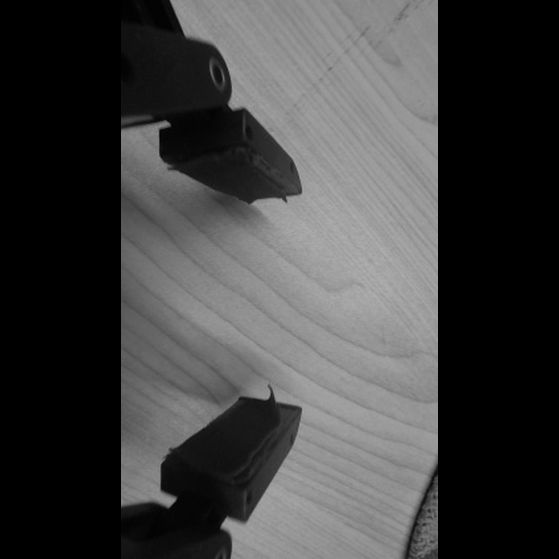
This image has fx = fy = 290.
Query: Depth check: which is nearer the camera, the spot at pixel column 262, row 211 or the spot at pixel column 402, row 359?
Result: the spot at pixel column 262, row 211
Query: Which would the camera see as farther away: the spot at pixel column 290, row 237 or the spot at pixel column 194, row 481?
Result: the spot at pixel column 290, row 237
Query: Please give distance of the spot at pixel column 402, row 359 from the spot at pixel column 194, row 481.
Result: 10.8 cm
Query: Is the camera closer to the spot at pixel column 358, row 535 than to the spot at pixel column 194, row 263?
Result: no
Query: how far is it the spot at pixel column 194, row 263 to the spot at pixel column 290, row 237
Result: 3.9 cm
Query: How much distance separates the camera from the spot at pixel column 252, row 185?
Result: 8.2 cm
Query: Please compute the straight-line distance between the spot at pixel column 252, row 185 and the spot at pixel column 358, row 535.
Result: 15.7 cm
